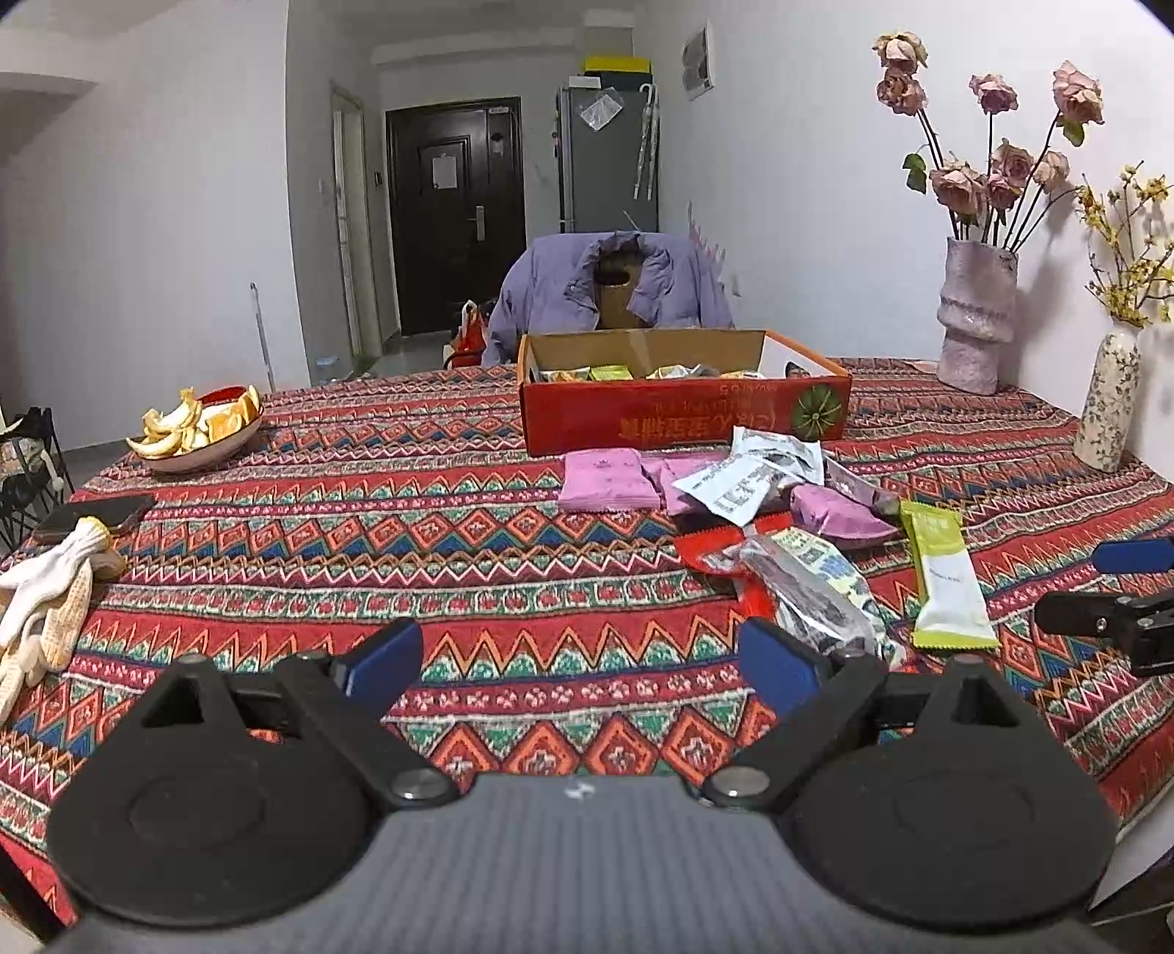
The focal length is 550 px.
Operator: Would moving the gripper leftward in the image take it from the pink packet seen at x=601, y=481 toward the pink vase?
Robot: No
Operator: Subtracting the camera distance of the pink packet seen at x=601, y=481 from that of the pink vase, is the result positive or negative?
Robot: Positive
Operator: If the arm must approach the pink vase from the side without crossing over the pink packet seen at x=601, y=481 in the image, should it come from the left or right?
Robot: Right
